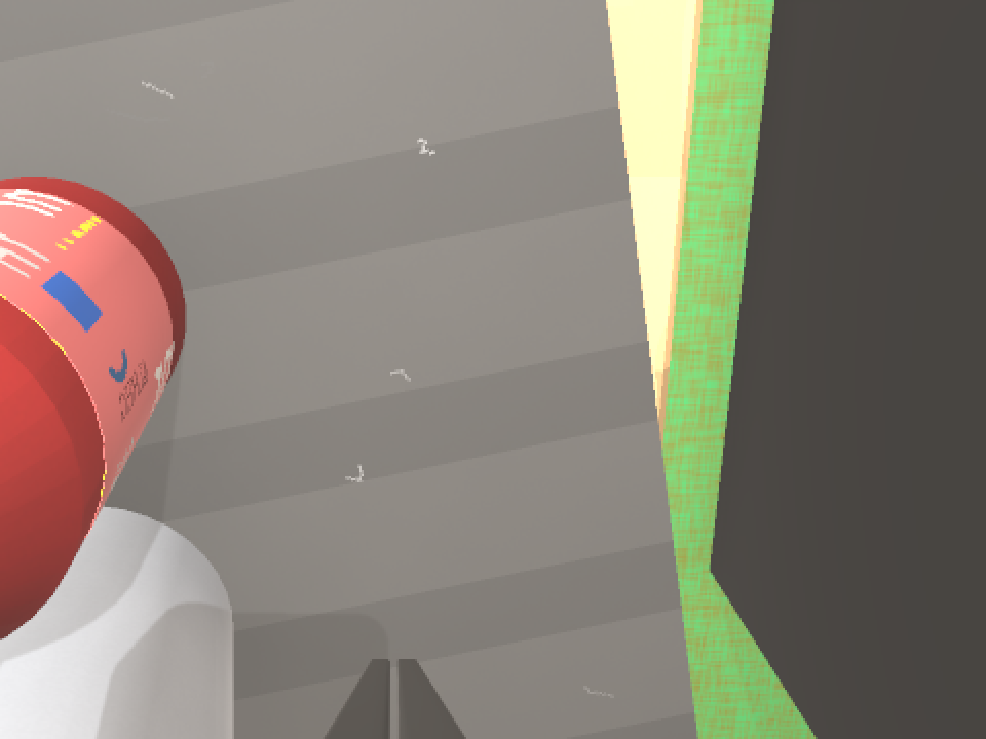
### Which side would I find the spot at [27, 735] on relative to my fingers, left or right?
Left.

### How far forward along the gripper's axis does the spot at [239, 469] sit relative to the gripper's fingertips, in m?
0.098 meters.

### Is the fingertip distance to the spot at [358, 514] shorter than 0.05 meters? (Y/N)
N.

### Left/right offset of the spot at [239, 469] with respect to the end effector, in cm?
Left: 3.3 centimeters.

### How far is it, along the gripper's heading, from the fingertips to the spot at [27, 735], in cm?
1.7 centimeters.

